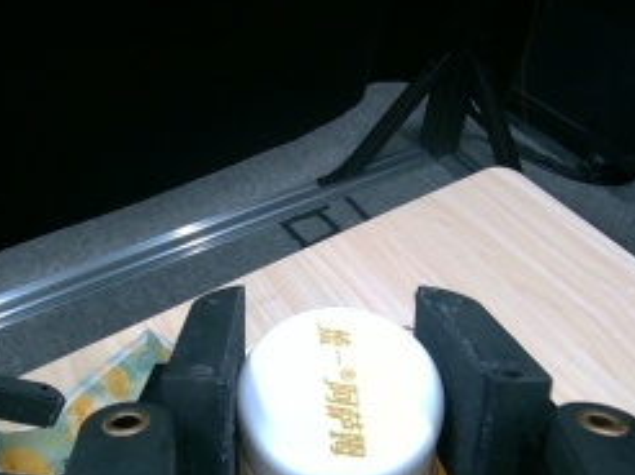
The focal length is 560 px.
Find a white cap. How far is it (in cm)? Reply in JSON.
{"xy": [339, 383], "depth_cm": 8.5}
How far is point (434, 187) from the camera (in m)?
1.444
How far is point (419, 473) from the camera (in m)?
0.078
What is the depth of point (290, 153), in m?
1.521
